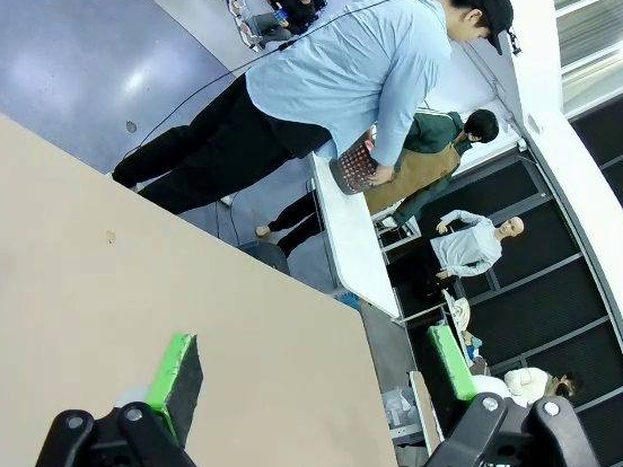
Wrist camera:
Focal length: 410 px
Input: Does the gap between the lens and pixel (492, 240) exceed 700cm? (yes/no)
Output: no
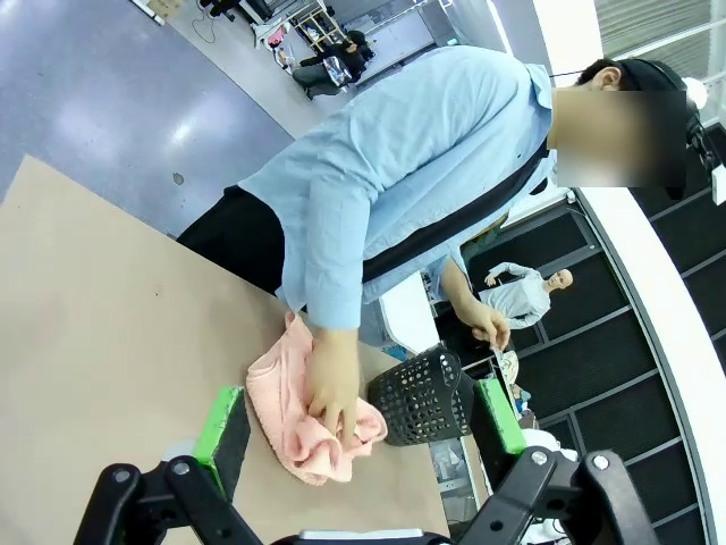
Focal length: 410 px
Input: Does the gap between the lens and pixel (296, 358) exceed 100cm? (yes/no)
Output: no
